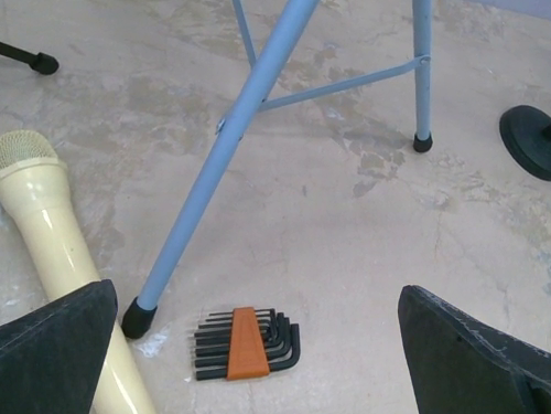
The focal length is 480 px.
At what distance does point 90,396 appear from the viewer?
0.421 ft

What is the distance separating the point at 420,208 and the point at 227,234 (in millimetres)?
213

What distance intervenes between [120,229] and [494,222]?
0.394 metres

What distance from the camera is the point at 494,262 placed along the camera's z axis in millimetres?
493

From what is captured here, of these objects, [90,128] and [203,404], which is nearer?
[203,404]

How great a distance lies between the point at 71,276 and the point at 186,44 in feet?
0.889

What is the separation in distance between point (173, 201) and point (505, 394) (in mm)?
336

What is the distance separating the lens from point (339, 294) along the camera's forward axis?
408 millimetres

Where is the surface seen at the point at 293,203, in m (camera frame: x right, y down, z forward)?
(0.017, -0.003, 0.434)

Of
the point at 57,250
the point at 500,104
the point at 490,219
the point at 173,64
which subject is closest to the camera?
the point at 57,250

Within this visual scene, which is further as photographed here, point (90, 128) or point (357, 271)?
point (357, 271)

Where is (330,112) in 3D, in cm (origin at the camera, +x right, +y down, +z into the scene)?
(5.8, -10.0, 50.4)

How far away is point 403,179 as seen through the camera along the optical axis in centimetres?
50.0

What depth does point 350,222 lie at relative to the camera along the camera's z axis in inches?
17.62

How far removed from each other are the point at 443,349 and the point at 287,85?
1.391ft

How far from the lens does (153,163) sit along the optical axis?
1.308 feet

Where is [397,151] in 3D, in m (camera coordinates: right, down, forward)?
(0.132, -0.059, 0.515)

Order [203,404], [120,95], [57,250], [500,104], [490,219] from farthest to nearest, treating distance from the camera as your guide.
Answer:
[500,104] → [490,219] → [120,95] → [203,404] → [57,250]

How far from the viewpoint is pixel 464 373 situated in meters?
0.095

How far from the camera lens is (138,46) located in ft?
1.475

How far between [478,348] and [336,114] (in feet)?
1.427

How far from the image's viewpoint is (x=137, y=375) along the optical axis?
0.975 feet

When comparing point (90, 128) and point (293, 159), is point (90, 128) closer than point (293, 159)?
Yes
